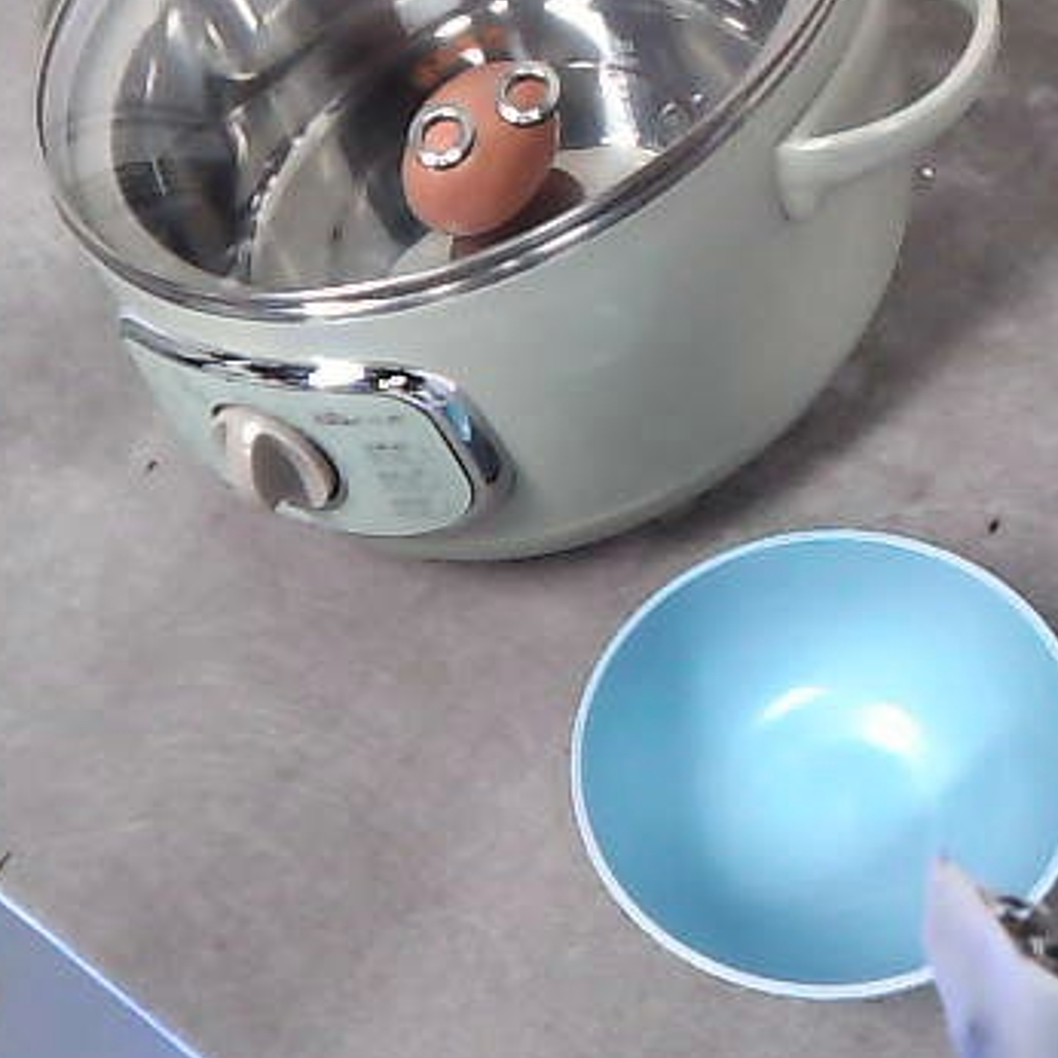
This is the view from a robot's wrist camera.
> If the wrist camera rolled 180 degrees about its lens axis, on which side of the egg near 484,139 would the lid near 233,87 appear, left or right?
right
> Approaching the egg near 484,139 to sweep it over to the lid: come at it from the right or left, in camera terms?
right
